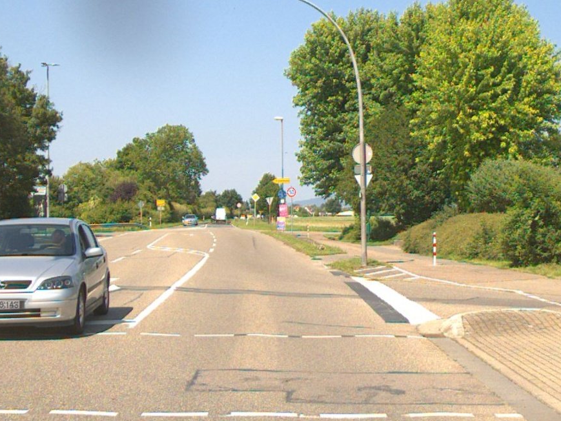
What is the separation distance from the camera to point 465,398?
869 cm

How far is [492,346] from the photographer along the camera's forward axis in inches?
471

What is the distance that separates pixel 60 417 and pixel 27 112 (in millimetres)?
63876

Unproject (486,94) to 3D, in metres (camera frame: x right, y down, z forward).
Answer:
(10.36, -5.54, 52.12)

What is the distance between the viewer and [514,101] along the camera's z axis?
53.2 meters

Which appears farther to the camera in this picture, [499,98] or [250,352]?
[499,98]

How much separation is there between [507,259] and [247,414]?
24854 mm

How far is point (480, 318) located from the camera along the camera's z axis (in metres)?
13.9

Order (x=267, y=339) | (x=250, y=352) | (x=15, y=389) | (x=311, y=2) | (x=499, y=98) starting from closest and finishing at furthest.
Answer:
(x=15, y=389), (x=250, y=352), (x=267, y=339), (x=311, y=2), (x=499, y=98)

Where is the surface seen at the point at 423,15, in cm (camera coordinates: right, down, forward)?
(907, -1178, 6560)

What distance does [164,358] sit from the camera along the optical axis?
1102 cm

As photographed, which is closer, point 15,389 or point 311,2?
point 15,389

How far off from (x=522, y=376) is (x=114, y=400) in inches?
153

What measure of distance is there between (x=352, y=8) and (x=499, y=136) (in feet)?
64.8

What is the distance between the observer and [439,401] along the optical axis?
27.7 ft

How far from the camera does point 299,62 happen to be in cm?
6760

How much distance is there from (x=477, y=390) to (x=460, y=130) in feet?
147

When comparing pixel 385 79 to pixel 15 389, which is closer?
pixel 15 389

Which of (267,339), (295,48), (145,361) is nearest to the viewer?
(145,361)

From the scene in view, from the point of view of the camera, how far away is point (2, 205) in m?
68.7

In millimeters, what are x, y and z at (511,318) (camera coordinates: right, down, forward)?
(3112, 1384, 13933)

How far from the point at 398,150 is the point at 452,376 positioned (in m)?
48.4

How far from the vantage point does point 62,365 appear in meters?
10.3
